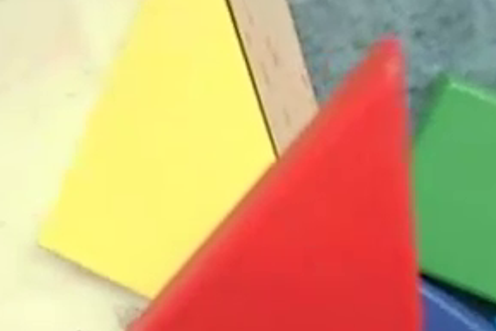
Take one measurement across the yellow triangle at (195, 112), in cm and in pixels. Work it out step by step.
Actual size ≈ 3.3 cm
Endpoints: (109, 73), (273, 147)
Apparent size = √((273 − 109)² + (147 − 73)²) = 180 px
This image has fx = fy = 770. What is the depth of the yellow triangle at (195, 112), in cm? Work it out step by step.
Distance from the camera = focal length × actual size ÷ apparent size = 770 × 3.3 ÷ 180 = 14.1 cm
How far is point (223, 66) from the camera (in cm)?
13.7
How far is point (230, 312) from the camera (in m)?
0.107
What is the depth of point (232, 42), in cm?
13.6
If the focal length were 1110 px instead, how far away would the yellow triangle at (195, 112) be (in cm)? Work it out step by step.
Distance from the camera = focal length × actual size ÷ apparent size = 1110 × 3.3 ÷ 180 = 20.4 cm
